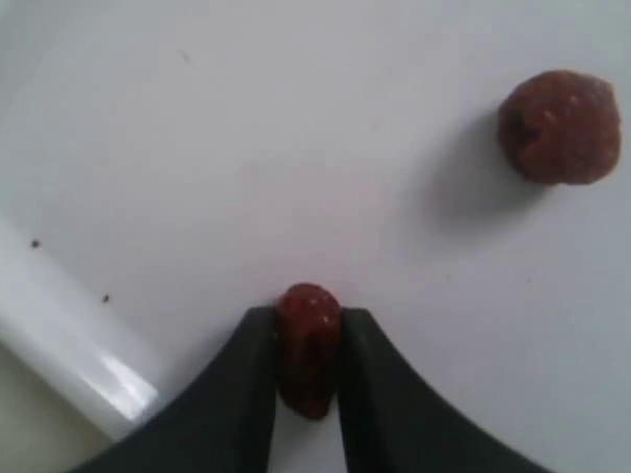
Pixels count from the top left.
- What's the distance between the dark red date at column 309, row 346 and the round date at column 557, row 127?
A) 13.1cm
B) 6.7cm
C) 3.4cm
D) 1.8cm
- B)
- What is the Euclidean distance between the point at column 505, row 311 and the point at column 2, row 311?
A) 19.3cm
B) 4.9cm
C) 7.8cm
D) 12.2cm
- D)
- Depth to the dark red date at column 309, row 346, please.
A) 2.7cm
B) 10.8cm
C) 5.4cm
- B)
